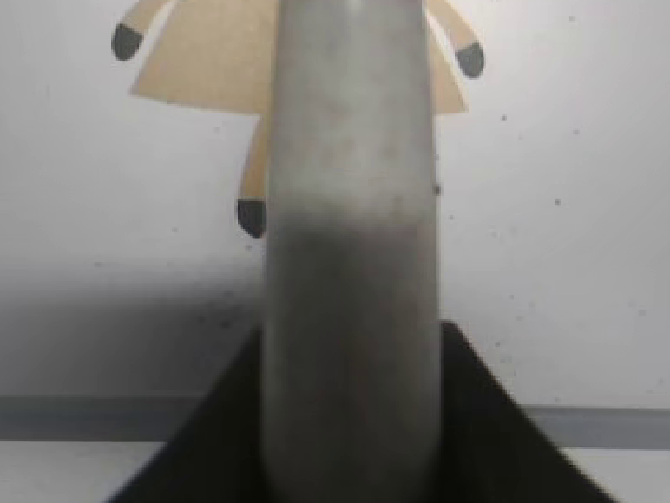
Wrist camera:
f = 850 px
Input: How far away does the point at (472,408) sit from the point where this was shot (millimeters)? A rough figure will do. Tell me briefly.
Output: Depth: 94 mm.
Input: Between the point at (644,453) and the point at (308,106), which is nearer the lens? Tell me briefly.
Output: The point at (308,106).
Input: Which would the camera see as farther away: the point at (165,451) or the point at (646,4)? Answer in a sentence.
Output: I think the point at (646,4).
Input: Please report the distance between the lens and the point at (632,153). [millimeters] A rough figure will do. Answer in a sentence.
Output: I'd estimate 158 mm.
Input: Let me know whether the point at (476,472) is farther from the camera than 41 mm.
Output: yes
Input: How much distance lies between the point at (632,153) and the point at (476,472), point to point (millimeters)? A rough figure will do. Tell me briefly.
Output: Estimated: 96 mm.
